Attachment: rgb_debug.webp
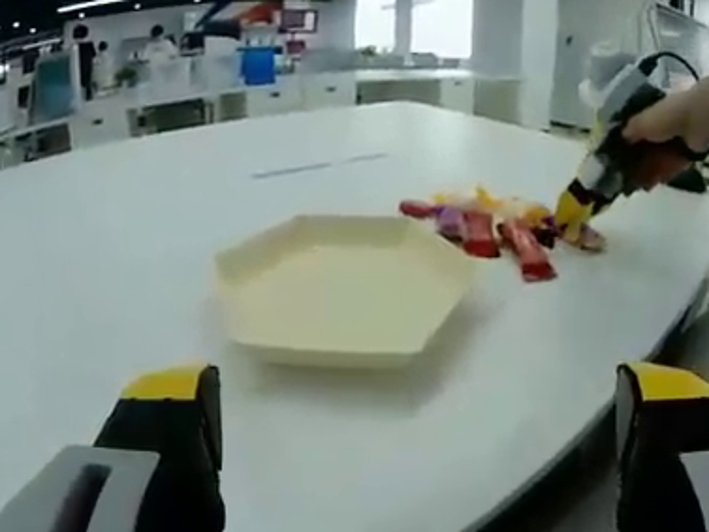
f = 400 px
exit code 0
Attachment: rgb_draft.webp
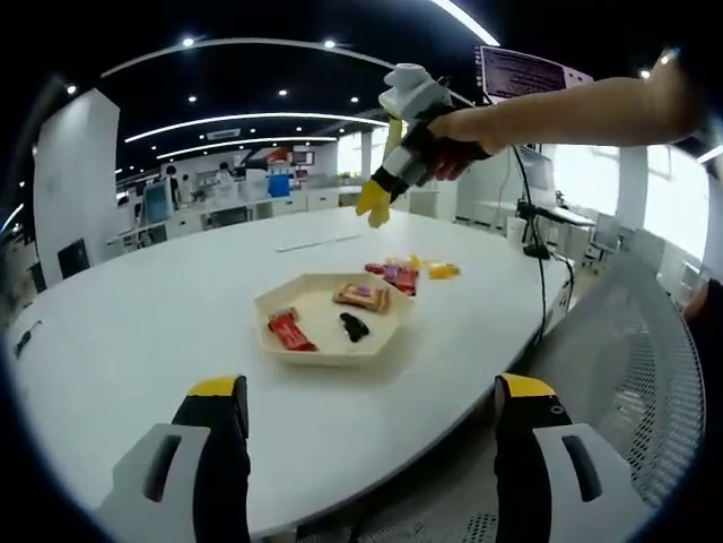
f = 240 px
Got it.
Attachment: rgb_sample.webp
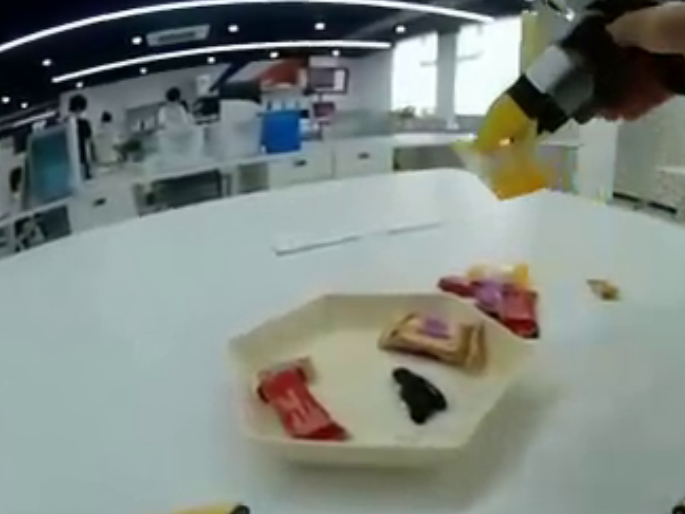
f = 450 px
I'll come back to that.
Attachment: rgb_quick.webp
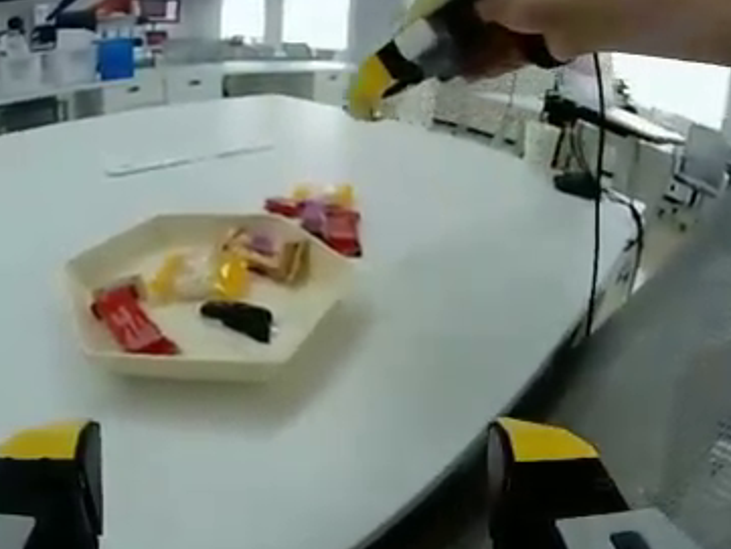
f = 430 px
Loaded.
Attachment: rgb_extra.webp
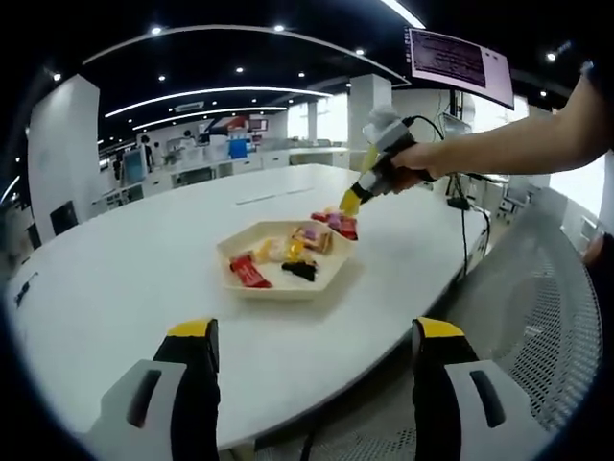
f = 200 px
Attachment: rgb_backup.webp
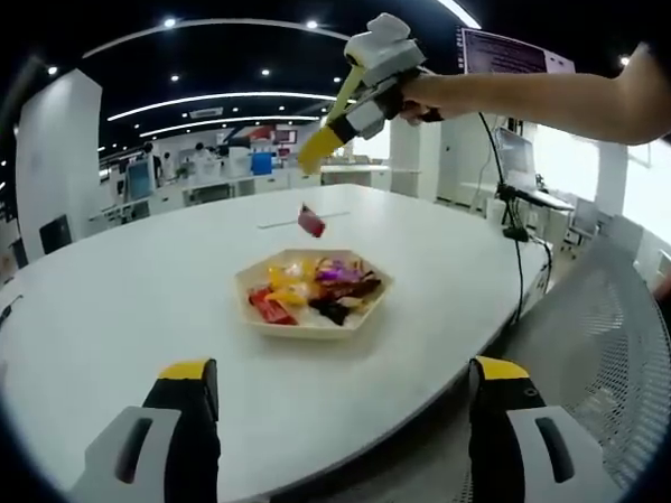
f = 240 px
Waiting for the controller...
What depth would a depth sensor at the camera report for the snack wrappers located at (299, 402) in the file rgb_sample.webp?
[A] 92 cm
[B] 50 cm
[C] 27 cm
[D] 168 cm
C

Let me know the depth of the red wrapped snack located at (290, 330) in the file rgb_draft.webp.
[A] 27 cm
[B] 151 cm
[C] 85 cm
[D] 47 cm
A

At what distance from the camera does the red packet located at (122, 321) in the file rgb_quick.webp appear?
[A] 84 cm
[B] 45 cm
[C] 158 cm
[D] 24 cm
D

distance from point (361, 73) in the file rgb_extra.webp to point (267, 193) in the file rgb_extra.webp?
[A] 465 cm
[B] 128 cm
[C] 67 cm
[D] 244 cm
A

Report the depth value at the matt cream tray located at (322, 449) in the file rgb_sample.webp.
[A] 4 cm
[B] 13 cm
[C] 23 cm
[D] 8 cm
C

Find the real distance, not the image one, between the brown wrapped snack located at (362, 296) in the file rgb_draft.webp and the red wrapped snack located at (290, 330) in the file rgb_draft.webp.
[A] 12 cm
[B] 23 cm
A

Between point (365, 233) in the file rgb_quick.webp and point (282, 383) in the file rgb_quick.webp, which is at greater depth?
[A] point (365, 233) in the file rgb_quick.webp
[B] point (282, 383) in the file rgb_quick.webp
A

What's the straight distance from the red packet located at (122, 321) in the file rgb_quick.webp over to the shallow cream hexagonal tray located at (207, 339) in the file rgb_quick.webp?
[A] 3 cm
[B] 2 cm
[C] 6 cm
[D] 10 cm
C

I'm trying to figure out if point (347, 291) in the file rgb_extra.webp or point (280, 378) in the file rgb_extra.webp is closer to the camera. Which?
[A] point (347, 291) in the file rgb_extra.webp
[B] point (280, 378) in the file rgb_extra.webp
B

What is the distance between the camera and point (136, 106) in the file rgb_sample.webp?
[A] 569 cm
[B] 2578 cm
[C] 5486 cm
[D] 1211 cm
A

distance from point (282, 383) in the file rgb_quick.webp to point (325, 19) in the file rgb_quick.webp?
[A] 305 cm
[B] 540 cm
B

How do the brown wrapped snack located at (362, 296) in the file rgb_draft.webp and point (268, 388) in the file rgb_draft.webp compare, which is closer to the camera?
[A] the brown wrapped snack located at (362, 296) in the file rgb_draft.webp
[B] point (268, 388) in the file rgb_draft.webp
B

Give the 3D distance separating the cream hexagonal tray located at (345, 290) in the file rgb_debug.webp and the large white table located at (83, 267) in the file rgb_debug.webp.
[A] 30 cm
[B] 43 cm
A

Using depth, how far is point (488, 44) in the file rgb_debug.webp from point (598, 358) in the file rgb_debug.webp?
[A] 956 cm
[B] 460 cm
B

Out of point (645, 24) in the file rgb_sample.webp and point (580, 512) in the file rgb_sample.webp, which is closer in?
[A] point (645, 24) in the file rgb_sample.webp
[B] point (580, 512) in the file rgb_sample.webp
B

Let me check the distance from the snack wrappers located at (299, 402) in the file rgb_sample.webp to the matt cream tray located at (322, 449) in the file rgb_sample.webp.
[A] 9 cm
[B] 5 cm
B

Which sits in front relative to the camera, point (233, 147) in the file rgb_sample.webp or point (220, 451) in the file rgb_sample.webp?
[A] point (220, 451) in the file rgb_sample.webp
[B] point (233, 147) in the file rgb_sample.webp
A

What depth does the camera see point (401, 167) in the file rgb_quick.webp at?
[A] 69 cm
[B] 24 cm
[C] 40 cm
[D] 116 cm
A

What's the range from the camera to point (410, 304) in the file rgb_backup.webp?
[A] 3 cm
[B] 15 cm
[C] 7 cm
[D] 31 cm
D

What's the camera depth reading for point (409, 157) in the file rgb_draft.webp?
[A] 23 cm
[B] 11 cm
A

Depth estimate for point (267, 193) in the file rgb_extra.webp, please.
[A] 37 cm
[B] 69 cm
B

